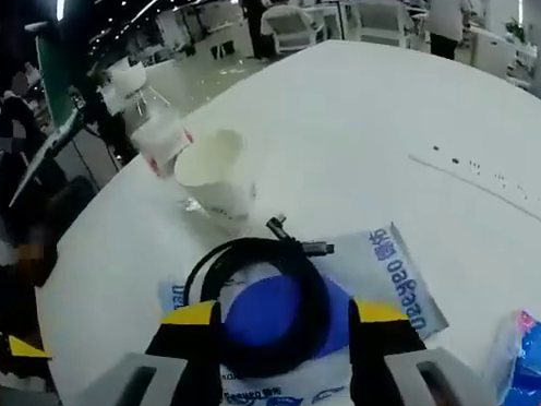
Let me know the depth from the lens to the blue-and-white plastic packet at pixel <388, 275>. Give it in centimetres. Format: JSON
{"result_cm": 15.2}

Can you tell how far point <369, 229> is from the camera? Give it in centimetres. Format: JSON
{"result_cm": 18.1}

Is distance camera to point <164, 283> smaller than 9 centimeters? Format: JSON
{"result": false}

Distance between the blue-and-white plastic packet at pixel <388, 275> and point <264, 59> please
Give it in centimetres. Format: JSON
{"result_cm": 357.6}

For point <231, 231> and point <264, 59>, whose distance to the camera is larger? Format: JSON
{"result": "point <264, 59>"}

